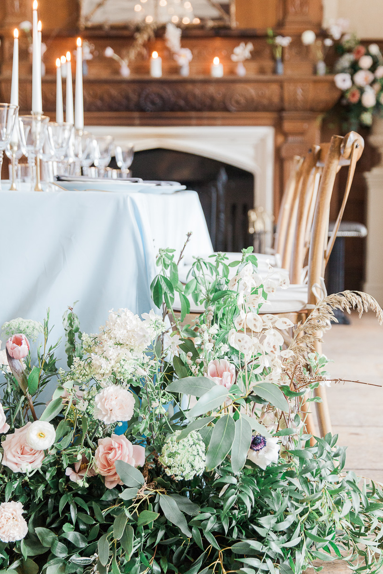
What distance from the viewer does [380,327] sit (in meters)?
3.54

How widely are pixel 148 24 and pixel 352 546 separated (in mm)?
3461

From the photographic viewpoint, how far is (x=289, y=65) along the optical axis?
3853 millimetres

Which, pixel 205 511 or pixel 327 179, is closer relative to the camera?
pixel 205 511

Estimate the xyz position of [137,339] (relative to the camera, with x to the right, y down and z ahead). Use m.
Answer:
(-0.09, 0.09, 1.04)

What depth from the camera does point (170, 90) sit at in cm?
382

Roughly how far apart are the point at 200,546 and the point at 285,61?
340 cm

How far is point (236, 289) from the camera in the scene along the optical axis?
3.72 ft

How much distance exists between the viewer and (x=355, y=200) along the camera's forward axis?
4.20 meters

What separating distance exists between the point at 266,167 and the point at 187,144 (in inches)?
20.4

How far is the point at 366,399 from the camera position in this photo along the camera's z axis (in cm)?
221

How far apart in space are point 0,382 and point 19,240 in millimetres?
276

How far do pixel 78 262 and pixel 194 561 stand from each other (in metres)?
0.57

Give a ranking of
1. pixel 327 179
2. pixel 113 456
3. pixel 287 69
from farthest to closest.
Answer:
1. pixel 287 69
2. pixel 327 179
3. pixel 113 456

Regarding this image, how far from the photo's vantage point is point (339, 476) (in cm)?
116

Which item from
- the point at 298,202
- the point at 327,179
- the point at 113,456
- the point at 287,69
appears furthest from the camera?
the point at 287,69

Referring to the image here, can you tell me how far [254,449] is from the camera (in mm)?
1056

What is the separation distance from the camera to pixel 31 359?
3.88ft

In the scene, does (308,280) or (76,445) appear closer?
(76,445)

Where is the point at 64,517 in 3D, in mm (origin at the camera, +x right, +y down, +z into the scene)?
(-225, 406, 1106)

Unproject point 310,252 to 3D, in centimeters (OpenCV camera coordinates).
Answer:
(29, -8, 152)

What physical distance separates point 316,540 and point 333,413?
1.04 m
